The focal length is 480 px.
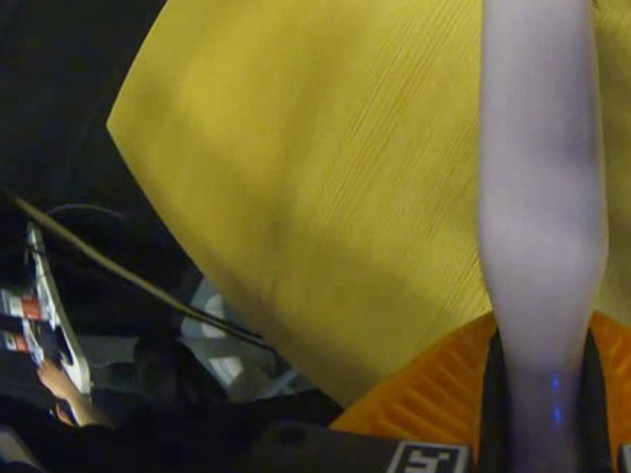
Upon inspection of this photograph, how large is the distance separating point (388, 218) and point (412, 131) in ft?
0.161

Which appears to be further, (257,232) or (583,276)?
(257,232)

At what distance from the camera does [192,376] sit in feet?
6.962

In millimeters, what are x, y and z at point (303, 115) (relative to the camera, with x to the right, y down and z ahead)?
(-9, -78, 267)

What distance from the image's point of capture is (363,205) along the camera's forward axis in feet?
0.766

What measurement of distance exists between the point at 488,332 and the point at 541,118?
7.0cm

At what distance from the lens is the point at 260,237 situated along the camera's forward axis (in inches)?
11.48

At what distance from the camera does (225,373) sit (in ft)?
6.632

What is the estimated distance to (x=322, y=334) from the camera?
0.256 metres

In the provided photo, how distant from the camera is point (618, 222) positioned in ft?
0.485

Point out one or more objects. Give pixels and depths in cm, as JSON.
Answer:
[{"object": "broom", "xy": [541, 158], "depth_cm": 8.6}]

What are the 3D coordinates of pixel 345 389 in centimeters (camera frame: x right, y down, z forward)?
(0.9, 9.5, 24.8)

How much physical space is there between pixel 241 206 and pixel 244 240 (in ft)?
0.079

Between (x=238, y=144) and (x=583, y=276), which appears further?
(x=238, y=144)

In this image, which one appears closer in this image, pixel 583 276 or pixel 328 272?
pixel 583 276

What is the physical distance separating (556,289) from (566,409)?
0.037m

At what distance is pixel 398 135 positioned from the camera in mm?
219

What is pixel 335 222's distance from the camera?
0.247m
